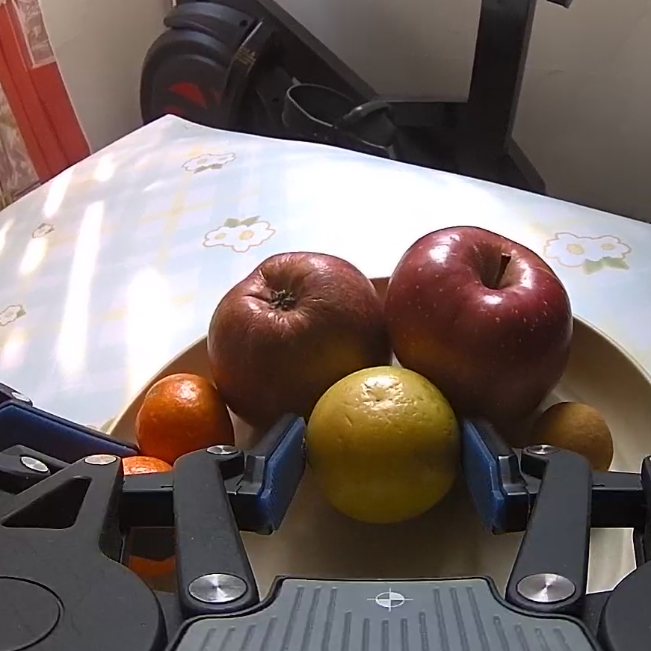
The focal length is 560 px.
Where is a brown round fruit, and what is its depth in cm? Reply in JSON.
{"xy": [303, 323], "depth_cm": 17.5}
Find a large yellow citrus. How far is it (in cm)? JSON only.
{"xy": [381, 437], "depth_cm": 13.7}
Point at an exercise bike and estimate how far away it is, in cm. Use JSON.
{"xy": [232, 63], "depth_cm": 83.4}
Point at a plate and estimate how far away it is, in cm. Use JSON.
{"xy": [315, 542], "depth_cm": 16.7}
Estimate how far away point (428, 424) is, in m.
0.142
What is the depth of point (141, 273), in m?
0.318
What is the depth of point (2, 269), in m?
0.356
